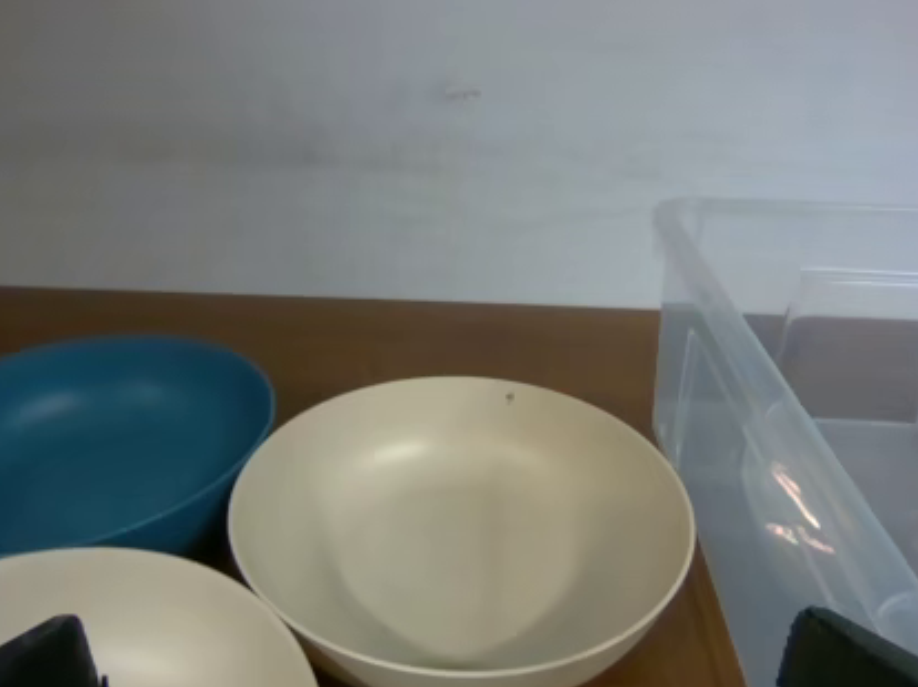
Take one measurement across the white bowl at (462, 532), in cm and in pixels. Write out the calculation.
Real size: about 18.4 cm
Edge pixels: (231, 542), (692, 542)
Size in the image = 692 - 231 = 461 px
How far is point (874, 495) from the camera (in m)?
0.391
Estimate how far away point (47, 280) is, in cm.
64.3
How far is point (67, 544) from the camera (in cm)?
35.7
